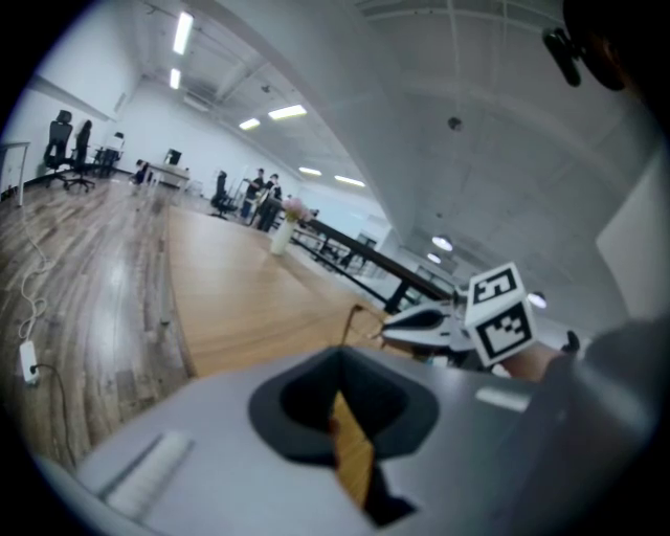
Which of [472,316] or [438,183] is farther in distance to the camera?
[438,183]

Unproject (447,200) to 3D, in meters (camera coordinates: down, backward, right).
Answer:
(-1.735, -3.379, 2.874)

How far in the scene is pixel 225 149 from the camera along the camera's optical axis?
3.80 meters

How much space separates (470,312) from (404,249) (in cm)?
577.0

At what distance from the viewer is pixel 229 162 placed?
163.83 inches

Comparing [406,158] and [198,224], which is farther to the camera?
[406,158]

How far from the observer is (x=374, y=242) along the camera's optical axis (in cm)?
481.0

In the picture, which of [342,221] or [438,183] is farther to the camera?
[342,221]

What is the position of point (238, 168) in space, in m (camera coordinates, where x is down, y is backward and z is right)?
(-3.495, -4.443, -3.419)

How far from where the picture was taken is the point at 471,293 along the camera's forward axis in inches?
5.76

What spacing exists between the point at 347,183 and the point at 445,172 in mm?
3265

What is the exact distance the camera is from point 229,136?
363.8 cm

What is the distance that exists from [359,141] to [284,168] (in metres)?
4.83

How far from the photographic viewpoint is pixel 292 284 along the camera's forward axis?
54.3cm

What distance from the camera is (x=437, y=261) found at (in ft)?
15.99

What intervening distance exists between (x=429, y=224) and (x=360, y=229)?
2.41 m

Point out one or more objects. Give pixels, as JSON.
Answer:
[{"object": "glasses", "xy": [355, 318]}]

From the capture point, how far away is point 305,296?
0.51m
